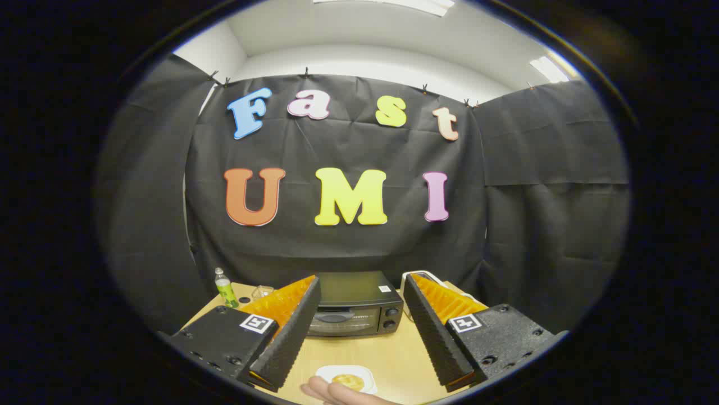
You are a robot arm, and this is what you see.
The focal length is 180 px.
<question>So how far away from us is the black toaster oven at (355, 306) in this picture (millimetres)?</question>
<answer>~415mm.</answer>
<question>Compared with the small bottle at (225, 287), is the spot at pixel (459, 231) closer to the camera? (yes/no)</question>
<answer>No.</answer>
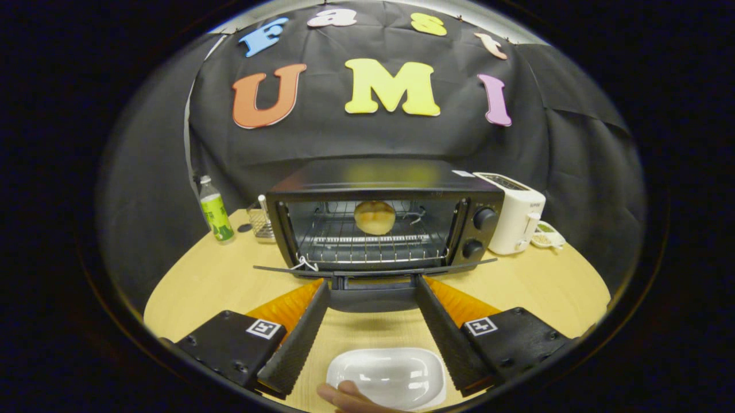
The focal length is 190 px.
<question>So how far away from us is the green bottle at (215, 212) in this picture (millimetres)?</question>
<answer>~349mm.</answer>
<question>Compared with the spot at pixel (407, 110), is the white toaster at (514, 215) closer to the camera? (yes/no)</question>
<answer>Yes.</answer>
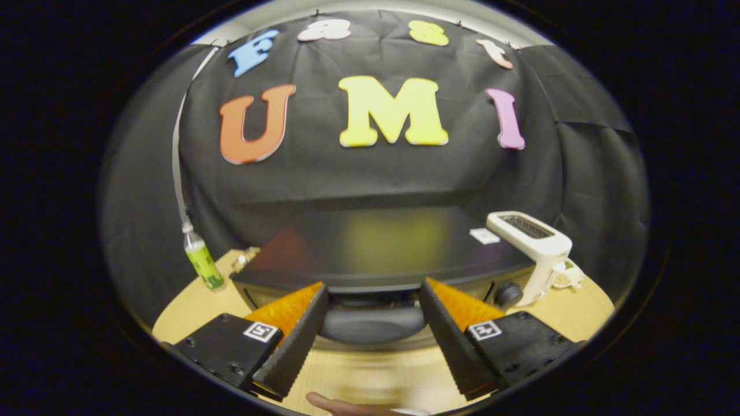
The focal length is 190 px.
<question>So how far away from us is the spot at pixel (392, 188) in this picture (millimetres)?</question>
<answer>~625mm.</answer>
<question>Compared with the spot at pixel (311, 189), is the spot at pixel (392, 348) closer to the camera? (yes/no)</question>
<answer>Yes.</answer>
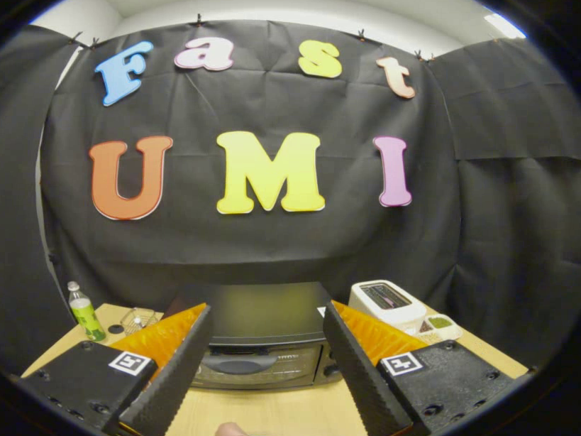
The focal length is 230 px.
<question>So how far away from us is the green bottle at (84, 315) in this picture (millimetres)?</question>
<answer>~353mm.</answer>
<question>Compared with the spot at pixel (120, 220), is the small white tray at (439, 326) closer to the camera? (yes/no)</question>
<answer>Yes.</answer>
